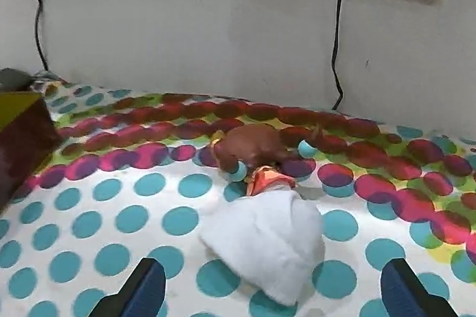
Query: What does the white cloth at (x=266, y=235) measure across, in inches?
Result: 2.1 inches
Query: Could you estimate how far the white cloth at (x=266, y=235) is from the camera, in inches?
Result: 5.7 inches
